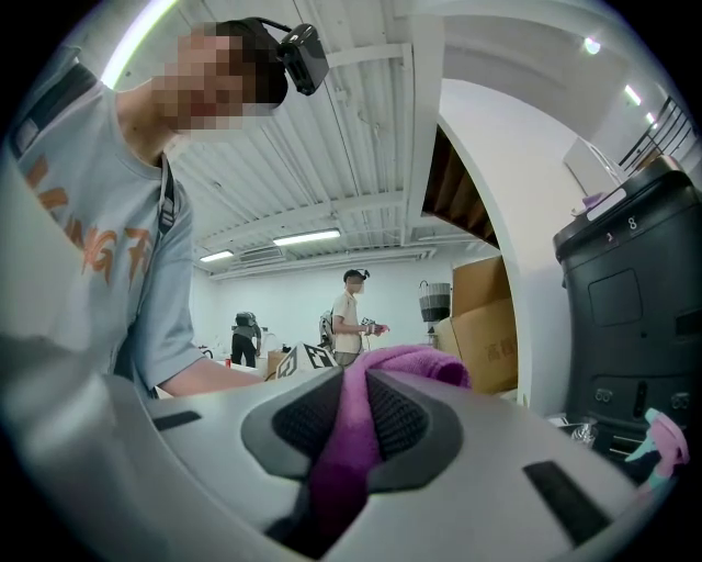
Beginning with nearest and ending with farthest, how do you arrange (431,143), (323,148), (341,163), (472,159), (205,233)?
1. (472,159)
2. (431,143)
3. (323,148)
4. (341,163)
5. (205,233)

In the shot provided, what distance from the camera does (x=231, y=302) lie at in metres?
4.134

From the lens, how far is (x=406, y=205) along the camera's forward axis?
2126mm

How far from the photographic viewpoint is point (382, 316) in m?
3.449

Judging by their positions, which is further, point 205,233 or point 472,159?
point 205,233

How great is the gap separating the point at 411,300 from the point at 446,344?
2.570 metres

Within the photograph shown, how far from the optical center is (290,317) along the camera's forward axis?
3.707m

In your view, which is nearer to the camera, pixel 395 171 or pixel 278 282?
pixel 395 171

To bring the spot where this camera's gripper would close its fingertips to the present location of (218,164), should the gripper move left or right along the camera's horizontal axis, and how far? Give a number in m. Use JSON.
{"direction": "left", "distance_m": 1.703}

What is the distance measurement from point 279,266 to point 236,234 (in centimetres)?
123.5

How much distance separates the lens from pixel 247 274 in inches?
161.77

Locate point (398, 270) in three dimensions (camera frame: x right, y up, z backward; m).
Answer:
(1.017, 0.358, -3.627)

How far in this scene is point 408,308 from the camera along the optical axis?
3.360 metres

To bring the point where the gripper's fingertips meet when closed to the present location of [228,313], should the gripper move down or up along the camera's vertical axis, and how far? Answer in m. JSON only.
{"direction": "down", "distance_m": 0.714}

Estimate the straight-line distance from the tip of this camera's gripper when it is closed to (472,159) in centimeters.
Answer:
122.7

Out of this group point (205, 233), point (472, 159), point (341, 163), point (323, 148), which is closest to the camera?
point (472, 159)

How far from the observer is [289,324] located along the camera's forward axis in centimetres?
367.1

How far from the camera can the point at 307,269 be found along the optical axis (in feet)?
12.915

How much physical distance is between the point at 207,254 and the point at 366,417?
4.877 meters

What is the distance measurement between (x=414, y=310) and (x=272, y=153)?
11.563 ft

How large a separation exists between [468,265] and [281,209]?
279.1 centimetres

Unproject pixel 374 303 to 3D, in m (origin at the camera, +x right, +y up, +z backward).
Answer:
(0.460, -0.370, -3.558)

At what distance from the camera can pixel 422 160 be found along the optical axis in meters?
1.413

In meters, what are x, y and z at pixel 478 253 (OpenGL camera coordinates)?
(2.885, 0.774, -3.239)

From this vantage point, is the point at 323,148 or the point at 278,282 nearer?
the point at 323,148

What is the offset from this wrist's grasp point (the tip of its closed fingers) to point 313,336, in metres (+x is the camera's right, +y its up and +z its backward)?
(-0.891, -1.060, -3.439)

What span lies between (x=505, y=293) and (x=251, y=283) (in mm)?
4985
